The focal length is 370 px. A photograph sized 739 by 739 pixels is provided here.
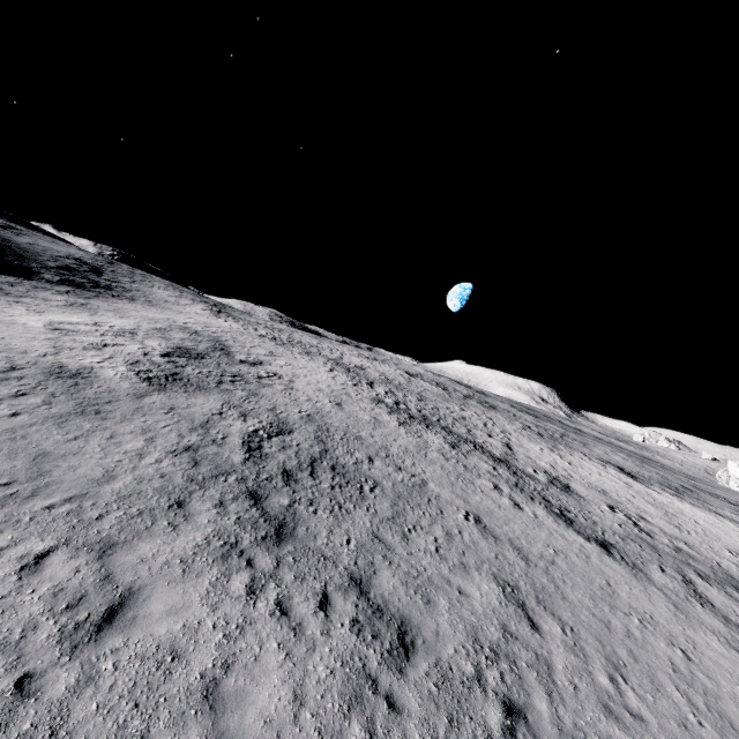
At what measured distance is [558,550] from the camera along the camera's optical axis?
568 inches

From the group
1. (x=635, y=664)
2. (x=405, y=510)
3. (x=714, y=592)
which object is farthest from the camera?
(x=714, y=592)

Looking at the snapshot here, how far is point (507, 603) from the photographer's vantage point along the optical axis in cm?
1048

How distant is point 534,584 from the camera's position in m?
11.7

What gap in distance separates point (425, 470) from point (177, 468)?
11.2 metres

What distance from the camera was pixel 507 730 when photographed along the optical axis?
23.0 feet

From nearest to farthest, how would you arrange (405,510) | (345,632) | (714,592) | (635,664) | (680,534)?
(345,632)
(635,664)
(405,510)
(714,592)
(680,534)

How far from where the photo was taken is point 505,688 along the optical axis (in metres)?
7.84

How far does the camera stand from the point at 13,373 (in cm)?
1397

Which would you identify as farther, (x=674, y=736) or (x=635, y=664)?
(x=635, y=664)

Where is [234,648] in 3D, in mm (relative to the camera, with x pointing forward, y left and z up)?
(6836, 2489, -5159)

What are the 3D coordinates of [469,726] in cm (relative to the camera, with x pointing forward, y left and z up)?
(684, -185, -662)

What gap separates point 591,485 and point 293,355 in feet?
97.4

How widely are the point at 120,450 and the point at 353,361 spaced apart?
135ft

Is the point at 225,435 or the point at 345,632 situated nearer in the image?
the point at 345,632

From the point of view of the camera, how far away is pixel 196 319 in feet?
159

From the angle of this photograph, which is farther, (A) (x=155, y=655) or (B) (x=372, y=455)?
(B) (x=372, y=455)

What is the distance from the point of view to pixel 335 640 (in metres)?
7.67

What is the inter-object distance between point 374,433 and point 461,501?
6.75m

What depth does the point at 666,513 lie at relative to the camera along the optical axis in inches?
933

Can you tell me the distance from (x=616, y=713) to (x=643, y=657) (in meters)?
2.81

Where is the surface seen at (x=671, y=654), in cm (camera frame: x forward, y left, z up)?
(1053, -861, -811)

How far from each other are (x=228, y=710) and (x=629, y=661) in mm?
10175
